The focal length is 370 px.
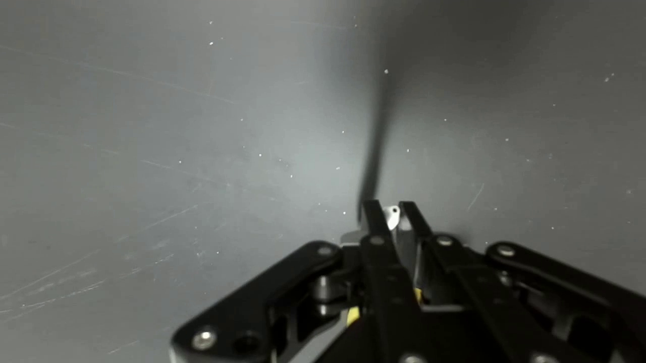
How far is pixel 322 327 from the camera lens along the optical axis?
0.394ft

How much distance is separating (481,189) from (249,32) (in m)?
0.205

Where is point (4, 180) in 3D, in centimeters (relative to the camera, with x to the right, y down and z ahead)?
(-27.1, -0.2, 31.3)

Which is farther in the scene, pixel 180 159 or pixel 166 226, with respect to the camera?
pixel 166 226

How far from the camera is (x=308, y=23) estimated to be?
24.4cm

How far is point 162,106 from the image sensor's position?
27.6cm

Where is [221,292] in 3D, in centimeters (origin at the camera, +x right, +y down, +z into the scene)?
(-9.9, 10.4, 35.1)

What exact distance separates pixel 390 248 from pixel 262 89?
180 mm

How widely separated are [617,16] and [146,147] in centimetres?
33.7

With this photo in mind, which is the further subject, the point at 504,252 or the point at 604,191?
the point at 604,191

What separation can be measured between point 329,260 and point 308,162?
0.574 feet

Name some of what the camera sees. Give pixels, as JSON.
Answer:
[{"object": "pen", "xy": [391, 216]}]

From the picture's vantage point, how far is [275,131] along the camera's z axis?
10.94 inches

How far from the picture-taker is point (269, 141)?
281 millimetres

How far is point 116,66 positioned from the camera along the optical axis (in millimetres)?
265

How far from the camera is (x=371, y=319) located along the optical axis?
0.089 m

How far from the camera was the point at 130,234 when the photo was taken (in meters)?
0.328

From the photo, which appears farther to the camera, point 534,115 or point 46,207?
point 46,207
